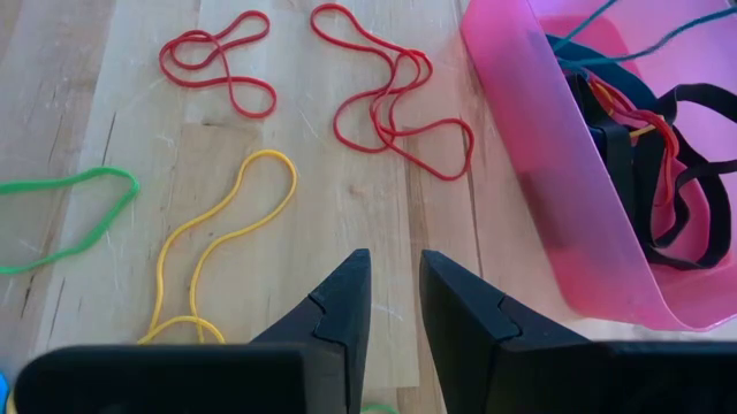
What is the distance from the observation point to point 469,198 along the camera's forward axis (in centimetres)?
24.2

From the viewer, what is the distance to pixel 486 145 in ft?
0.851

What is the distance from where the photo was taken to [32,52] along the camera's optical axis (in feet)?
0.656

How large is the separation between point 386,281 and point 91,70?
0.659 ft

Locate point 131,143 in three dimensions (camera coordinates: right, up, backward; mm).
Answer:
(-126, 33, -198)

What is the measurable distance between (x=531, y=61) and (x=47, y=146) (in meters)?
0.267

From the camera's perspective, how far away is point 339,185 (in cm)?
22.2

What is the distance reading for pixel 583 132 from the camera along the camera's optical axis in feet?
0.648

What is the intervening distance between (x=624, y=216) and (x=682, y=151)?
0.522ft

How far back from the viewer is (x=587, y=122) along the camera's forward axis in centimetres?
26.6

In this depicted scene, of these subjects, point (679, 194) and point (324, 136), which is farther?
point (679, 194)

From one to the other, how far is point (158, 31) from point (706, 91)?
0.383 metres

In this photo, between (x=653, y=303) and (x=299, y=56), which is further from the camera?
(x=299, y=56)

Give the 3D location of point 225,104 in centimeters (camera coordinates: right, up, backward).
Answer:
(-8.4, 6.0, -21.9)

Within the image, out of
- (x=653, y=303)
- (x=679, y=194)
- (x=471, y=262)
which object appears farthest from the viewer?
(x=679, y=194)

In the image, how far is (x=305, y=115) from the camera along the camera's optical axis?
230 mm

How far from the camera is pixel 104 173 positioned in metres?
0.190

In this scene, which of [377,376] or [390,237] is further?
[390,237]

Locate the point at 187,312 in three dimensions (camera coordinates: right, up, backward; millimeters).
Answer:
(-87, -51, -180)

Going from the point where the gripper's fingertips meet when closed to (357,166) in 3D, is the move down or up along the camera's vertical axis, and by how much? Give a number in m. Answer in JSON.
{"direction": "up", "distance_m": 0.043}

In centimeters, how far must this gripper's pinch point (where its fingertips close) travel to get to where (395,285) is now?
10.6

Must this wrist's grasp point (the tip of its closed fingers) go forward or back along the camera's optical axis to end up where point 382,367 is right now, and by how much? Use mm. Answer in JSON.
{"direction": "forward", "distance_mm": 87}

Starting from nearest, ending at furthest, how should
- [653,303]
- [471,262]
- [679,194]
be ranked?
[653,303] → [471,262] → [679,194]

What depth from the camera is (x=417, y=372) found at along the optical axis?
19.9 cm

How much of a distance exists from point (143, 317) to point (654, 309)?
0.798ft

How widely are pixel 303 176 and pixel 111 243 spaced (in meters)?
0.101

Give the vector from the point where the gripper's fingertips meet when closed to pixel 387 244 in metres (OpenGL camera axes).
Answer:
(0.001, -0.004, -0.109)
